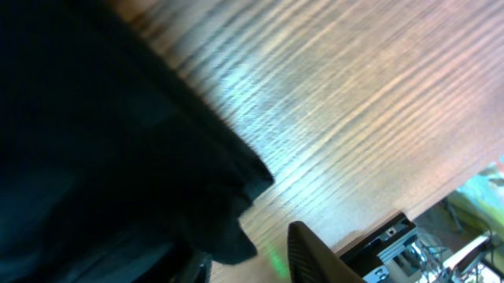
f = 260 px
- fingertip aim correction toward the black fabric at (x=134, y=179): 4.3 centimetres left, 1.8 centimetres up
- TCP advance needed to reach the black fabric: 0.9 centimetres
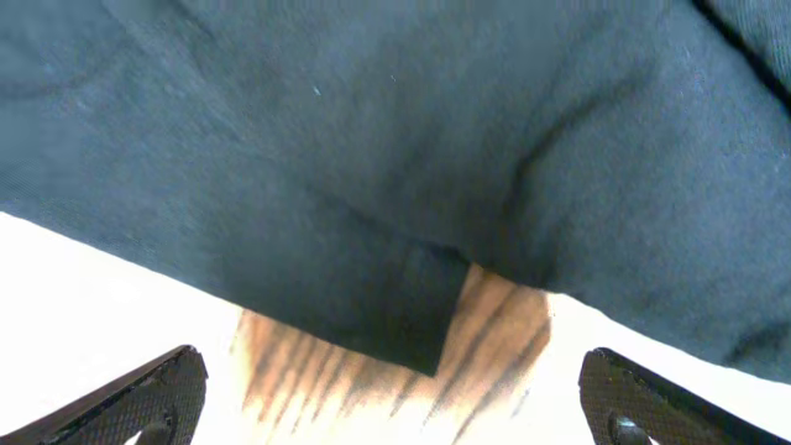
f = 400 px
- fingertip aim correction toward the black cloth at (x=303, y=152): 2.4 centimetres left, 4.3 centimetres up
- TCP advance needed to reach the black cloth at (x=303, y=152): 3.5 centimetres
